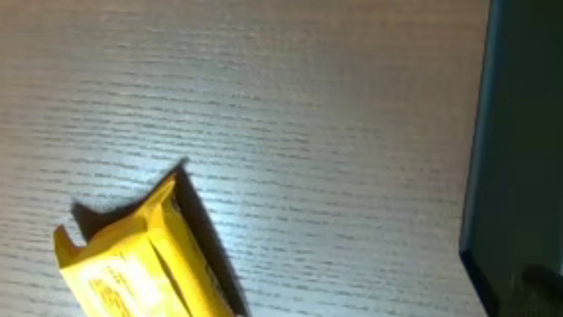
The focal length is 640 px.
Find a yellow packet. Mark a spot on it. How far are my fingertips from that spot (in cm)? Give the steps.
Where the fingertips would meet: pixel (195, 293), depth ≈ 9.5 cm
Yellow packet: pixel (138, 276), depth ≈ 24.3 cm
Ahead = object depth - fingertip depth = 24.3 - 9.5 = 14.8 cm
Right of the fingertips ≈ -2.3 cm
Down from the fingertips ≈ 4.6 cm
Total distance = √(ahead² + right² + down²) = √(14.8² + (-2.3)² + 4.6²) = 15.7 cm
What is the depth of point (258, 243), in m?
0.261
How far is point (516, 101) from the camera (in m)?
0.204
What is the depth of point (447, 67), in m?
0.238
